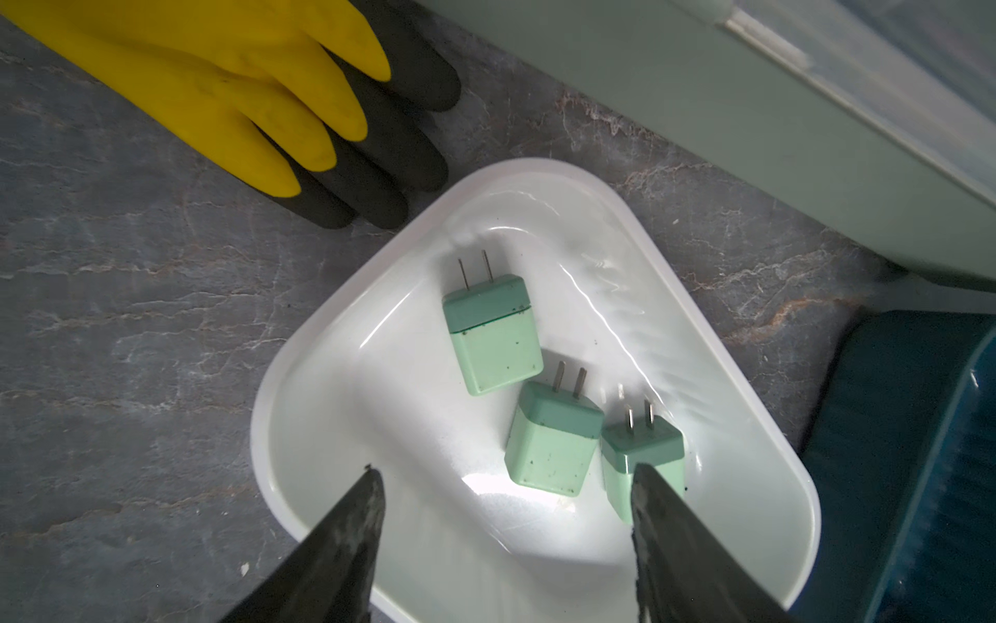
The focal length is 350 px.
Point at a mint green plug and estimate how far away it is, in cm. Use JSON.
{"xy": [558, 420], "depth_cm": 17.6}
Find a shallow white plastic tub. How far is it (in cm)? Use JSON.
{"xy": [493, 550], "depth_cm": 19.8}
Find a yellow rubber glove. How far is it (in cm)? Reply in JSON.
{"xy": [219, 66], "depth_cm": 14.1}
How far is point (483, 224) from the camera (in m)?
0.184
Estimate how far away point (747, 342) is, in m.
0.227
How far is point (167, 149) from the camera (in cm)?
15.6
